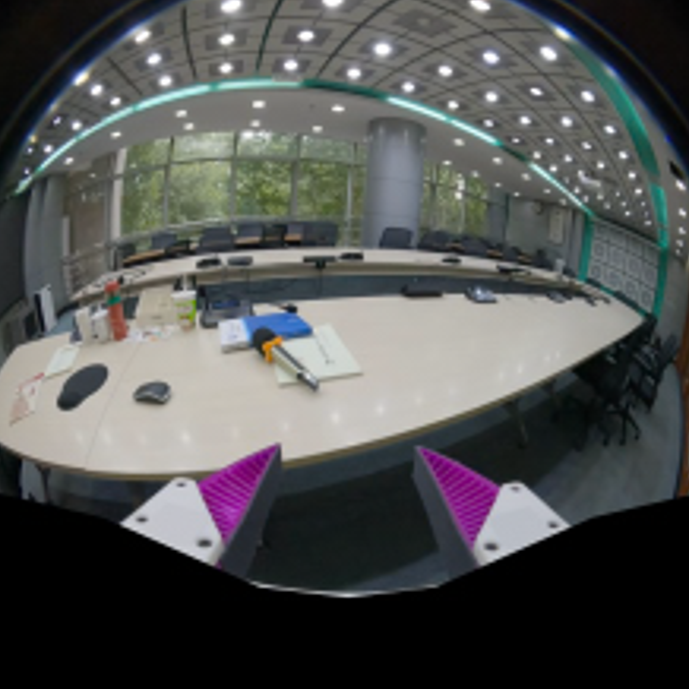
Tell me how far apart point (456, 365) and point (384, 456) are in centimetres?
85.6

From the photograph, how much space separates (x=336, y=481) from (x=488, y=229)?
9196mm

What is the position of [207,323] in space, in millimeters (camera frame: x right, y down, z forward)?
(-498, -75, 916)

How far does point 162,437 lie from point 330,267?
76.17 inches

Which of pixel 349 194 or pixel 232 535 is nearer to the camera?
pixel 232 535

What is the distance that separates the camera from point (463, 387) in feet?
2.23

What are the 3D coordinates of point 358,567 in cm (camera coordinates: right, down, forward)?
(5.4, 89.8, 83.8)

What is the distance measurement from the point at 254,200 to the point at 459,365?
18.044 feet

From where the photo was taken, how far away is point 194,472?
0.39m

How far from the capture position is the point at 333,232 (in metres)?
3.40

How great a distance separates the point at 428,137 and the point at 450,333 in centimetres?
527.7

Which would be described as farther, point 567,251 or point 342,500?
point 567,251

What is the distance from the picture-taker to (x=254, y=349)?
0.80 meters

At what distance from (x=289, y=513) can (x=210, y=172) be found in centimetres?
571.3

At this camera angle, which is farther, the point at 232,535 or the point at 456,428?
the point at 456,428

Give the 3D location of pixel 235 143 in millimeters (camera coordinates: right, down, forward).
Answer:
(-2183, -3995, 4066)

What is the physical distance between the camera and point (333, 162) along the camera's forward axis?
5126 millimetres

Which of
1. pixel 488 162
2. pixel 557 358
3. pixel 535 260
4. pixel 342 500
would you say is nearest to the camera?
pixel 557 358

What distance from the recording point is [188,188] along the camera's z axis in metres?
4.11

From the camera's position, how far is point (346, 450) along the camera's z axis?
0.49m

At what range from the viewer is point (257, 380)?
652 mm

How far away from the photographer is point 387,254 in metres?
2.74

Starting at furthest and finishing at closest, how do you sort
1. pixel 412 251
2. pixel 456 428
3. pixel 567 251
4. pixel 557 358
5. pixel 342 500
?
pixel 567 251 → pixel 412 251 → pixel 456 428 → pixel 342 500 → pixel 557 358
